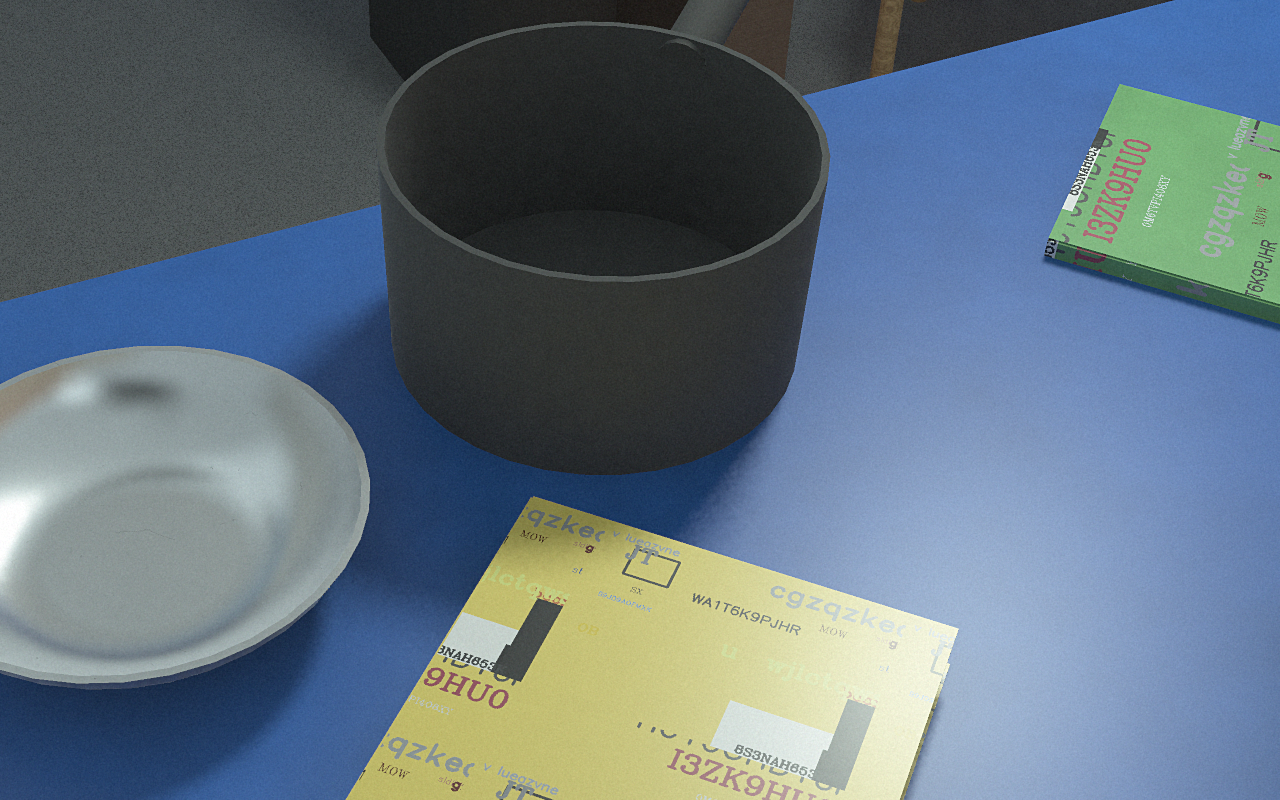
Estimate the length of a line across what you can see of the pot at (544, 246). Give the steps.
True span: about 16.2 cm
Opposite edges: (385, 259), (819, 224)
Apparent span = sqrt((819 - 385)^2 + (259 - 224)^2) = 435 px
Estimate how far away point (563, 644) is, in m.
0.638
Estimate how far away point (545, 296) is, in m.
0.668
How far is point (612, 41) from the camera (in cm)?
78.9
